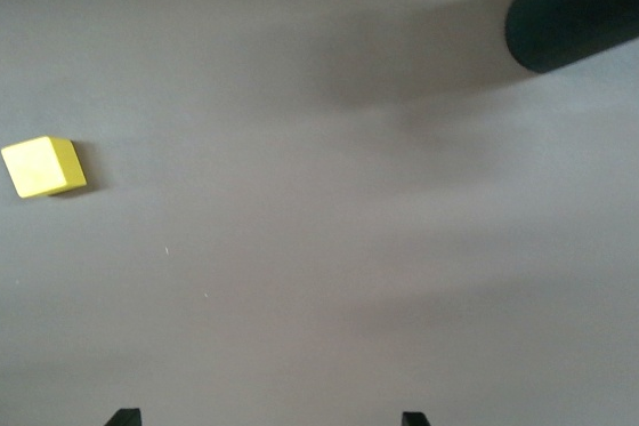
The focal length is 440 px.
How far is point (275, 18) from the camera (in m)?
0.46
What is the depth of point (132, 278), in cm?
50.7
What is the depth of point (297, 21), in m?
0.46
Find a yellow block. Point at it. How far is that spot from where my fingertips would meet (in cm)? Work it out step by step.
Where the fingertips would meet: pixel (276, 423), depth ≈ 16.4 cm
Yellow block: pixel (42, 163), depth ≈ 42.4 cm
Forward = object depth - fingertip depth = 42.4 - 16.4 = 26.0 cm
Right of the fingertips ≈ -24.3 cm
Down from the fingertips ≈ -15.5 cm
Distance = sqrt(forward^2 + right^2 + down^2) = sqrt(26.0^2 + (-24.3)^2 + (-15.5)^2) = 38.8 cm
